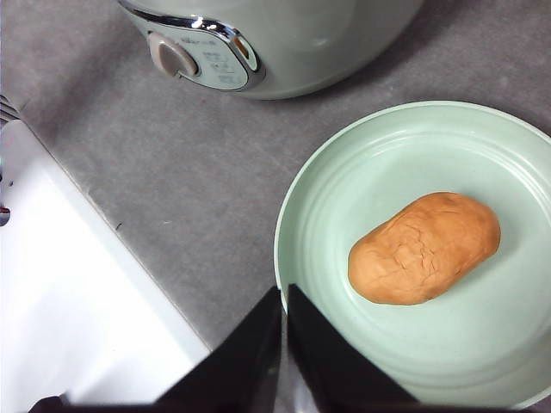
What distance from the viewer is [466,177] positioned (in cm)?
26.8

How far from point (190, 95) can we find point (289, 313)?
0.317 metres

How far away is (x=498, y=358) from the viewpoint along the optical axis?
0.233 m

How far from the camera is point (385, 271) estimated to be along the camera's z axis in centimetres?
22.3

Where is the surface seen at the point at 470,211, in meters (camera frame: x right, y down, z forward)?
(0.104, 0.003, 0.218)

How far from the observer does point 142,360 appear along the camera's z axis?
319mm

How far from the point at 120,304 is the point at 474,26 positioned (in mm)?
367

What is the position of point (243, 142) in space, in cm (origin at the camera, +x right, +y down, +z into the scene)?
(-3.5, -5.6, 34.3)

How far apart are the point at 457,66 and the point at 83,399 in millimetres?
403

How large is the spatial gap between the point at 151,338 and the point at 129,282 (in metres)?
0.054

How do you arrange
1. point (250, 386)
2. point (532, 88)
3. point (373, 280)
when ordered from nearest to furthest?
point (250, 386)
point (373, 280)
point (532, 88)

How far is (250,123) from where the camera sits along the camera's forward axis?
0.345 metres

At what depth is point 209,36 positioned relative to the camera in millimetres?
239

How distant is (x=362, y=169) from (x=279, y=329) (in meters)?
0.207

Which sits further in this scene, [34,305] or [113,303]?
[34,305]

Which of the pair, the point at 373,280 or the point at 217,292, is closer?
the point at 373,280

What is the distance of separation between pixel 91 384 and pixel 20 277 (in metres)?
0.139

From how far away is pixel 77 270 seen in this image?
1.197 ft

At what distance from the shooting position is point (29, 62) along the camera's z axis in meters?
0.473

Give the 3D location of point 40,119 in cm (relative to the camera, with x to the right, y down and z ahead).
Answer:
(-27.3, -9.7, 43.9)

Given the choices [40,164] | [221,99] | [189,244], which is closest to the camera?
[189,244]

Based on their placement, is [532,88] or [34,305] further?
[34,305]

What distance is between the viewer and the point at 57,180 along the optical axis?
0.405 metres
